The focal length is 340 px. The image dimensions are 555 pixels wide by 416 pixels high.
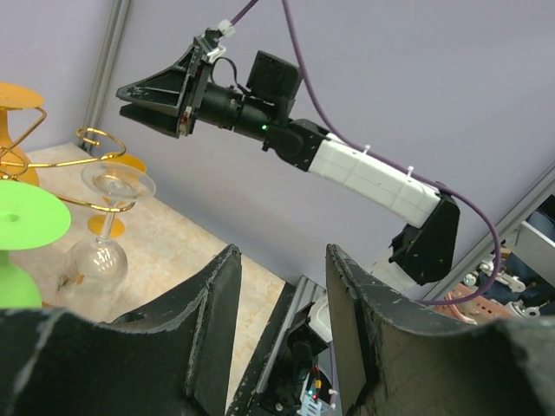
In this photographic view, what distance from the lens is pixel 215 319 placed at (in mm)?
96

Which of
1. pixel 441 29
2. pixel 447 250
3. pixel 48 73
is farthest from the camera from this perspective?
pixel 48 73

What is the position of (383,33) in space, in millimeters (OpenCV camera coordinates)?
(206, -355, 679)

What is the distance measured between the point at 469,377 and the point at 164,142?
0.961m

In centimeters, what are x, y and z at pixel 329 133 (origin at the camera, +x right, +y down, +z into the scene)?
(7.0, -10.9, 49.5)

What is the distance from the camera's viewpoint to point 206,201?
3.112 feet

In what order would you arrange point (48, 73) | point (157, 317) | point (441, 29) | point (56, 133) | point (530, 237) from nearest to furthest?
point (157, 317) → point (441, 29) → point (48, 73) → point (56, 133) → point (530, 237)

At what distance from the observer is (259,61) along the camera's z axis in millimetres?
443

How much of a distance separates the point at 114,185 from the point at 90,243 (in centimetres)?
8.1

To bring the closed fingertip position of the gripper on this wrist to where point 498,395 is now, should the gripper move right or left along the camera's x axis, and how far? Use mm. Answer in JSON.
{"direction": "right", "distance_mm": 22}

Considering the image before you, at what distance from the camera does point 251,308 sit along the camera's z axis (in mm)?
765

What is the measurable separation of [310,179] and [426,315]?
777 mm

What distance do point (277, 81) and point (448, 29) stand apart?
1.388 ft

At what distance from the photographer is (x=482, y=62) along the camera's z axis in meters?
0.654

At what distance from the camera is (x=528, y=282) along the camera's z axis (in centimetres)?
121.9

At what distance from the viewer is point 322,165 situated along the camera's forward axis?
0.475 metres

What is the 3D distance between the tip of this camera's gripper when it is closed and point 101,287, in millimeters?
307

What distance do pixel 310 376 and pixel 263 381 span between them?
119 millimetres

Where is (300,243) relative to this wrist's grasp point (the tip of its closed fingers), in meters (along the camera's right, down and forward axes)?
(0.049, 0.074, 0.767)

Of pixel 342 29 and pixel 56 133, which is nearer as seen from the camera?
pixel 342 29

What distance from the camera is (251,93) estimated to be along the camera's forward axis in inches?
18.33

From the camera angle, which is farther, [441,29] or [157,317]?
[441,29]

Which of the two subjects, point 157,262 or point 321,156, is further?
point 157,262

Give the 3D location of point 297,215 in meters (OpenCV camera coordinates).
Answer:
(0.041, 0.018, 0.888)

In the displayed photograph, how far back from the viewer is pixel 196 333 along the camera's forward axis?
0.077 metres

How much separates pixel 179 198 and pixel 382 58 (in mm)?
639

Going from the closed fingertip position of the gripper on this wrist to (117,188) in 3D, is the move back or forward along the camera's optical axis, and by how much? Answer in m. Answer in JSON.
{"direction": "forward", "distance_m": 0.178}
